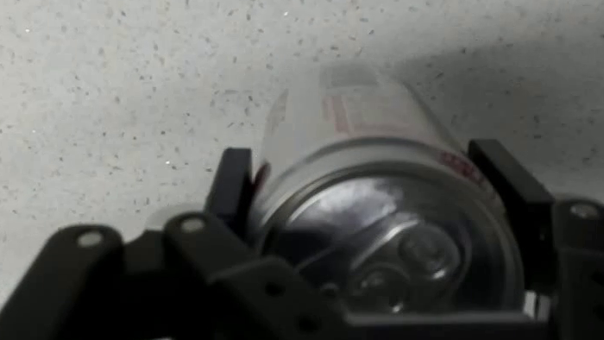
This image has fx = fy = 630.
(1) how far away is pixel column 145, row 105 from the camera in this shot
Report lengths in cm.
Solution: 29.5 cm
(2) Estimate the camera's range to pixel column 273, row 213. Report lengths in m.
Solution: 0.139 m
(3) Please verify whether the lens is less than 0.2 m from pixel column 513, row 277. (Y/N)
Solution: Y
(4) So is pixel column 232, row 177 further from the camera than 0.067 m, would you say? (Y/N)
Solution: Y
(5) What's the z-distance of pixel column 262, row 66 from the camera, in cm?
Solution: 28.7 cm
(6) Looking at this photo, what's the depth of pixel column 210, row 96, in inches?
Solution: 11.5 in
